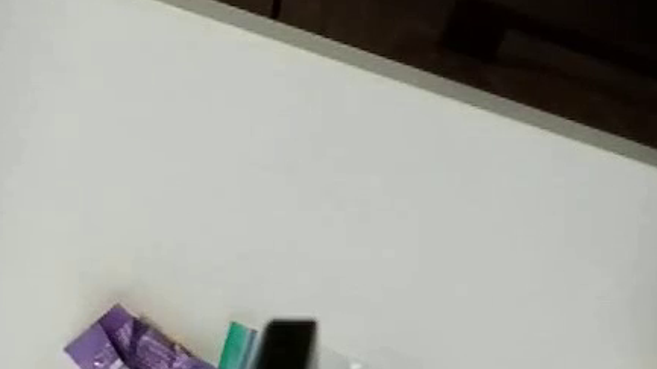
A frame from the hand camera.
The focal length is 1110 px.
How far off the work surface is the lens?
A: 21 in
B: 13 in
A
